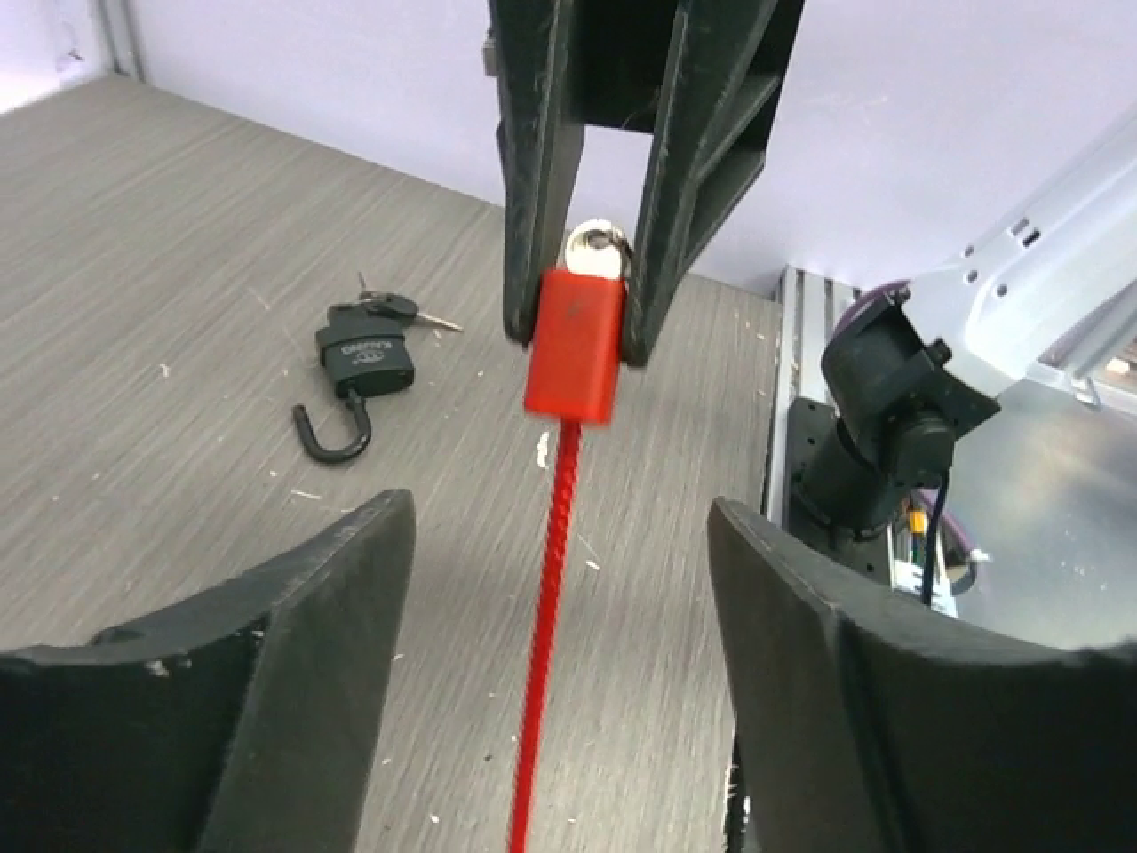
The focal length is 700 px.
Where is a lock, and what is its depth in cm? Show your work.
Location: (365, 359)
Opposite edges: (321, 358), (405, 341)
Apparent size = sqrt((405 - 321)^2 + (358 - 341)^2) = 86 px
True size: about 5.5 cm
Distance from the camera = focal length * true size / apparent size = 700 * 5.5 / 86 = 44.8 cm
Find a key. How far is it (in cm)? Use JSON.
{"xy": [393, 306], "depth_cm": 50.9}
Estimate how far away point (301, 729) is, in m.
0.087
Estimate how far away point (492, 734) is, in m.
0.332
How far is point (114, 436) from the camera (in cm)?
40.1
